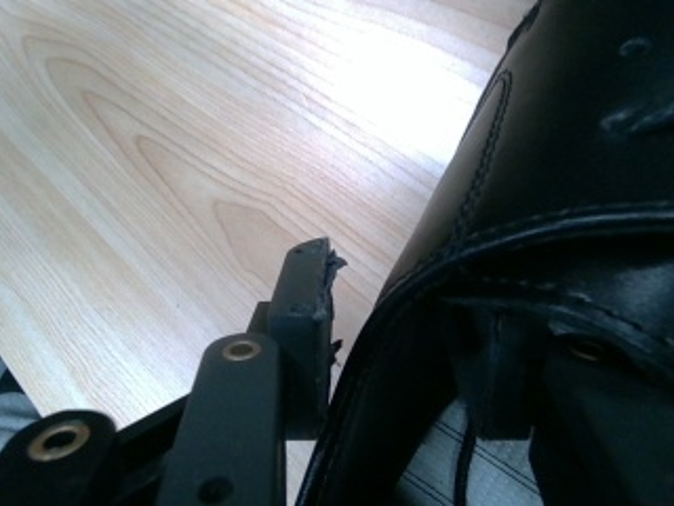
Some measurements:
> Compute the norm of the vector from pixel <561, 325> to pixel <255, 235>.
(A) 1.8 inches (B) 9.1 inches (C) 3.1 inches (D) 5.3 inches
(D)
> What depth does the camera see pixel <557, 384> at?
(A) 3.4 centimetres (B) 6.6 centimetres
(B)
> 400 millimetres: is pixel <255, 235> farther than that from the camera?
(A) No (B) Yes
(A)
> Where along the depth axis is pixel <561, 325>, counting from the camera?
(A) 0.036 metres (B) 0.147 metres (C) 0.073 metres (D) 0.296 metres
(C)
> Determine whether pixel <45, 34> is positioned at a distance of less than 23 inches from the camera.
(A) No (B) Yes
(B)
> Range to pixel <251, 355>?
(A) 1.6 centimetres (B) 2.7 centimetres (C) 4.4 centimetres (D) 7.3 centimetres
(D)
